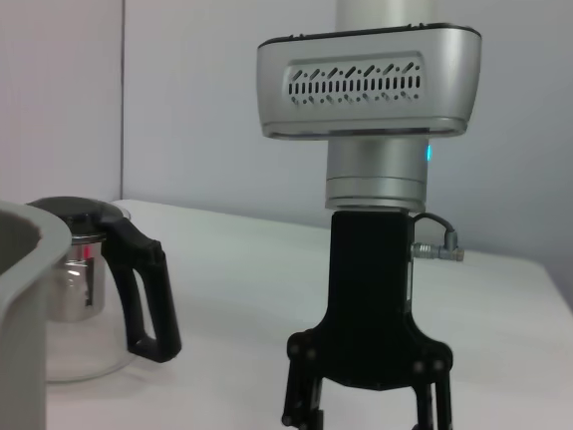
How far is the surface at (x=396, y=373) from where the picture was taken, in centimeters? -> 30.0
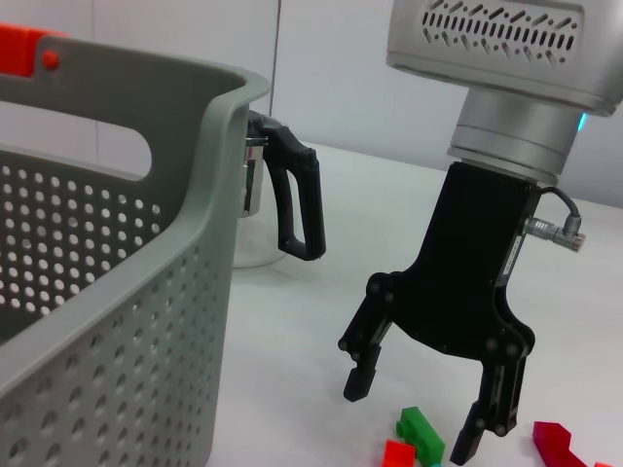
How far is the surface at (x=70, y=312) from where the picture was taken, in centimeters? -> 13.9
